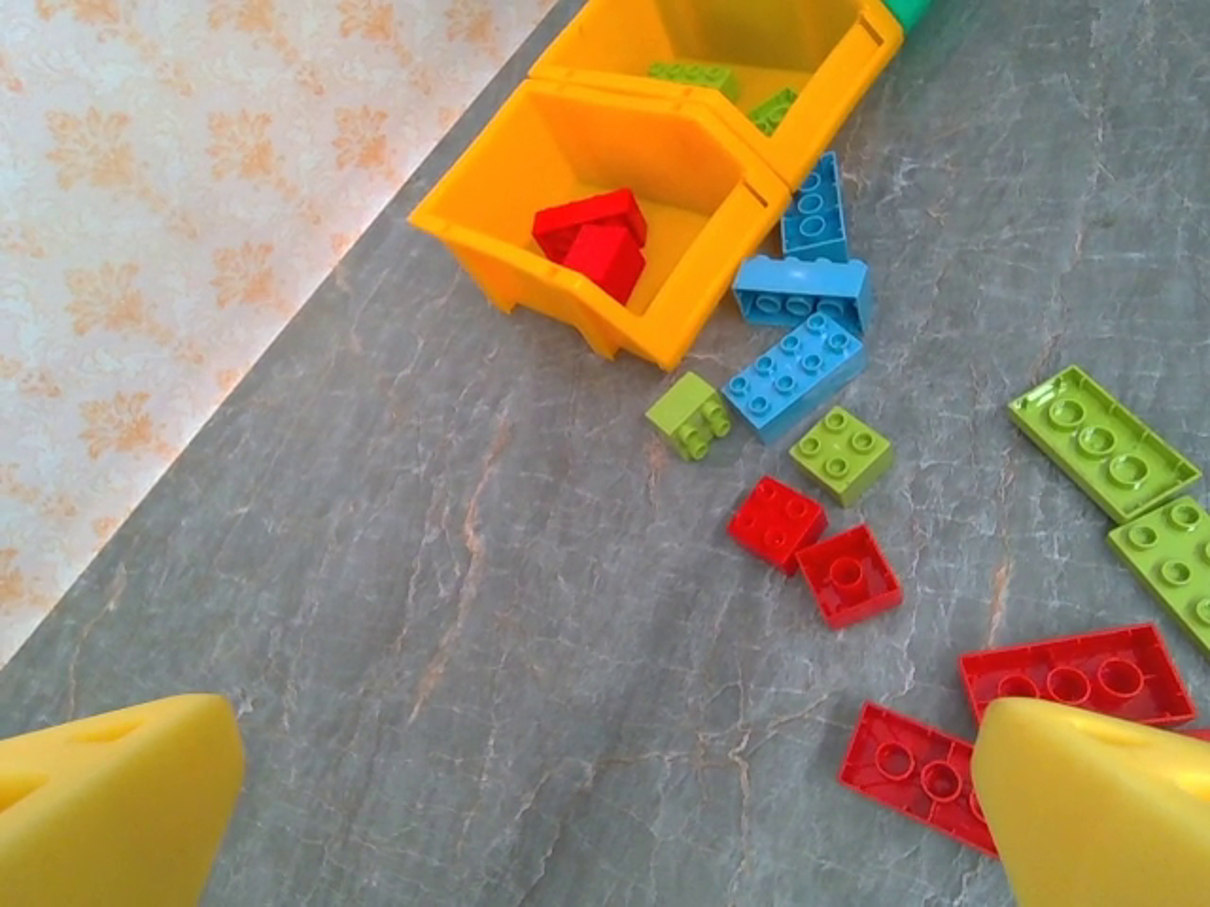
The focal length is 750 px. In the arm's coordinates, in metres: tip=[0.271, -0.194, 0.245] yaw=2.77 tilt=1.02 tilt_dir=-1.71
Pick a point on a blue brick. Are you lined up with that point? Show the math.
Blue brick: at (817, 358)
Where the gripper would land if lowered straight down: (835, 830)
Offset right in the picture ≈ 0.026 m (as if seen from straight overhead; perspective puts the point's pixel left of the landing spot)
Offset up in the picture ≈ 0.197 m
Picture right, in the arm's axes = (cos(yaw), sin(yaw)) = (cos(2.77), sin(2.77)) = (-0.932, 0.363)
Picture up, in the arm's axes = (-sin(yaw), cos(yaw)) = (-0.363, -0.932)
Move = offset right × picture right + offset up × picture up = 0.026 × (-0.932, 0.363) + 0.197 × (-0.363, -0.932) = (-0.096, -0.174) m
Goal = tip + move = (0.271, -0.194) + (-0.096, -0.174) = (0.175, -0.368) m
Length of the move = √((-0.096)² + (-0.174)²) = 0.199 m
Lined up (within 0.02 m)? 0.199 ≥ 0.02, so no
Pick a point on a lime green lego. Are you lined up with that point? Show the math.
Lime green lego: at (1093, 439)
Where the gripper would land if lowered straight down: (835, 830)
Offset right in the picture ≈ 0.126 m
Offset up in the picture ≈ 0.137 m
Picture right, in the arm's axes = (cos(yaw), sin(yaw)) = (cos(2.77), sin(2.77)) = (-0.932, 0.363)
Picture up, in the arm's axes = (-sin(yaw), cos(yaw)) = (-0.363, -0.932)
Move = offset right × picture right + offset up × picture up = 0.126 × (-0.932, 0.363) + 0.137 × (-0.363, -0.932) = (-0.167, -0.082) m
Goal = tip + move = (0.271, -0.194) + (-0.167, -0.082) = (0.104, -0.276) m
Length of the move = √((-0.167)² + (-0.082)²) = 0.186 m
Lined up (within 0.02 m)? 0.186 ≥ 0.02, so no
